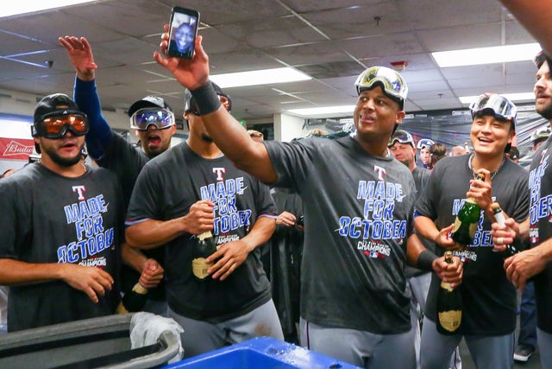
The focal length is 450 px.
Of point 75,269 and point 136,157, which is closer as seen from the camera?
point 75,269

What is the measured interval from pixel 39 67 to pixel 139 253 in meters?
7.76

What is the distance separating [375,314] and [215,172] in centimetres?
119

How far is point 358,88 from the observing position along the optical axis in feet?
7.98

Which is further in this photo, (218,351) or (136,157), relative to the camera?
(136,157)

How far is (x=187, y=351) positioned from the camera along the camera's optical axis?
8.45 ft

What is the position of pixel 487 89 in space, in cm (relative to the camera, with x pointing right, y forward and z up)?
(543, 1165, 243)

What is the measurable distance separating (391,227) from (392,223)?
2 cm

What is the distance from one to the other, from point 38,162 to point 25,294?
0.71 m

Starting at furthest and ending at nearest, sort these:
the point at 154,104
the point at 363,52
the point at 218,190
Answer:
the point at 363,52 → the point at 154,104 → the point at 218,190

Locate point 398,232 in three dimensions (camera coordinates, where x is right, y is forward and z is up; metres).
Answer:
(0.64, 2.36, -0.25)

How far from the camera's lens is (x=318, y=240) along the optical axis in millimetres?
2258

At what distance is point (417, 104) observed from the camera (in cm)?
1395

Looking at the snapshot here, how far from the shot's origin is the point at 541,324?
2307 mm

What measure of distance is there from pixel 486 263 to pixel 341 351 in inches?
41.1

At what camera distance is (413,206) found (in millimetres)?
2551

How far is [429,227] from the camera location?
2.80 m

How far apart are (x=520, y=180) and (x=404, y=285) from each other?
3.24ft

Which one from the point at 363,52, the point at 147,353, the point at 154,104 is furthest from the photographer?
the point at 363,52

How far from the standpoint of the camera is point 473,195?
7.80 feet

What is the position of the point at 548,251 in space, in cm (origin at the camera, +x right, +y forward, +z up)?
(128, 214, -32)

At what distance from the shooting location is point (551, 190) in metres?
2.24

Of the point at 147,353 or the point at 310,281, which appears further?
the point at 310,281
